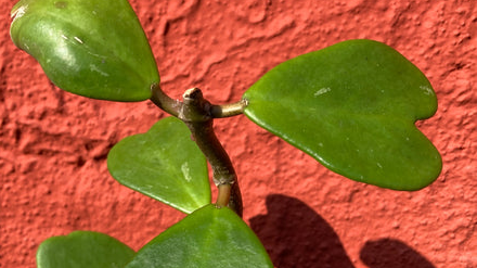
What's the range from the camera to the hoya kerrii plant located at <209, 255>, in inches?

19.9 inches

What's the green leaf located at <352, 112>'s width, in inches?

3.0 inches

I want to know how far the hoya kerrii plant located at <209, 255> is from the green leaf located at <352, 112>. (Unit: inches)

4.5 inches

